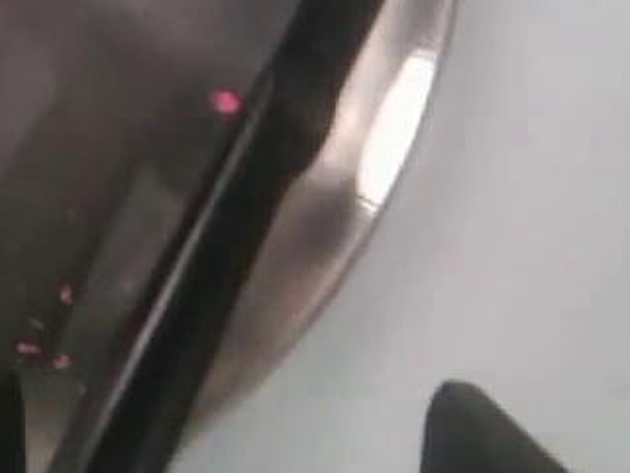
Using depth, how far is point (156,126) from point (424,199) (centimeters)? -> 7.4 centimeters.
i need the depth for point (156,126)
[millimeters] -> 187 millimeters.
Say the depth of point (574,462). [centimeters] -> 27.1 centimeters.
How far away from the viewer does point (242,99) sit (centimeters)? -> 19.7 centimeters.
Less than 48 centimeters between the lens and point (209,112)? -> Yes.
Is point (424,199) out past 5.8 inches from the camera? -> Yes.
